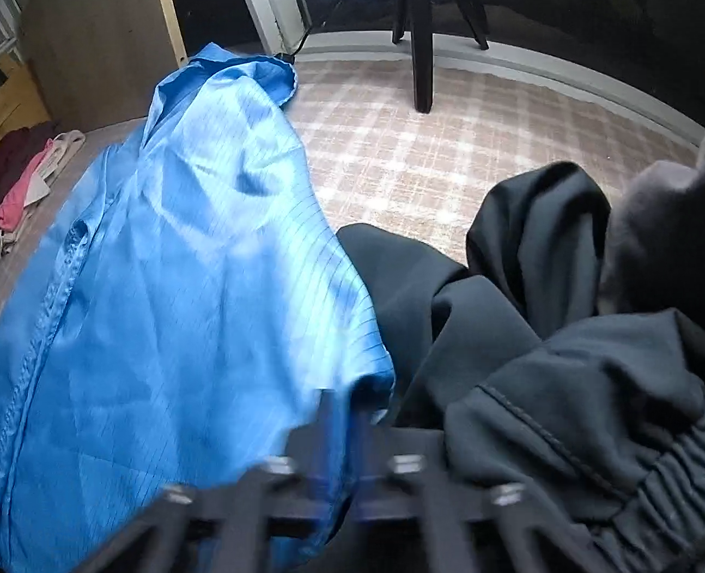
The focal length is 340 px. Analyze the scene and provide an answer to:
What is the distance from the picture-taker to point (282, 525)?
61 millimetres

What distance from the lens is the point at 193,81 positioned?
33.0cm

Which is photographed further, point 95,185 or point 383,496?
point 95,185

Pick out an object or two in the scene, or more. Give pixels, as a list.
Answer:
- black tripod (421, 30)
- wooden panel (97, 41)
- blue garment (168, 319)

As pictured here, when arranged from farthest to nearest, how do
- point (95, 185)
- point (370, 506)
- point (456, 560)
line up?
point (95, 185) > point (370, 506) > point (456, 560)

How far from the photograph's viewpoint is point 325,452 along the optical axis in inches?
3.20

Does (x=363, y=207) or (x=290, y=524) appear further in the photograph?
(x=363, y=207)

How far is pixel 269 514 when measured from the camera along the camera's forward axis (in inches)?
2.32

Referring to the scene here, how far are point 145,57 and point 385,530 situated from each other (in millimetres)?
576

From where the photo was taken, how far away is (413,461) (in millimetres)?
77

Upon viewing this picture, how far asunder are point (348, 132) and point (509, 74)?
0.763 feet

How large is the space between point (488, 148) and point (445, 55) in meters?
0.221

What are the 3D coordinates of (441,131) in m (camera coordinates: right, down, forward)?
(0.080, -0.141, 0.274)

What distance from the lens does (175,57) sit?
1.092ft

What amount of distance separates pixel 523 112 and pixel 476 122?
0.207 ft

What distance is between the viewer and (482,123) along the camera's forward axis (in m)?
0.274

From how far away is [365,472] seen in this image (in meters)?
0.074

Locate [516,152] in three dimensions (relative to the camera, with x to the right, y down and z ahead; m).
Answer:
(0.140, -0.118, 0.248)
